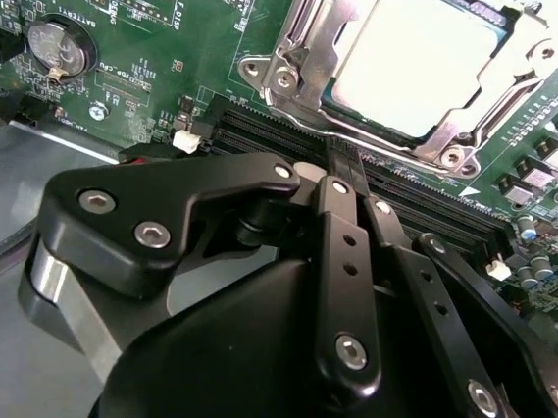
### Between the thin metal lever rod and the pale silvery cpu, which is at greater depth? Use a full sentence.
Of the thin metal lever rod and the pale silvery cpu, the one sitting further away is the thin metal lever rod.

### Tell me how far into the scene the coin battery sits, measured from the camera. Use a full sentence.
The camera is separated from the coin battery by 13.6 centimetres.

### In the real world, how wide is the pale silvery cpu? Use a full sentence.
The breadth of the pale silvery cpu is about 4.4 centimetres.

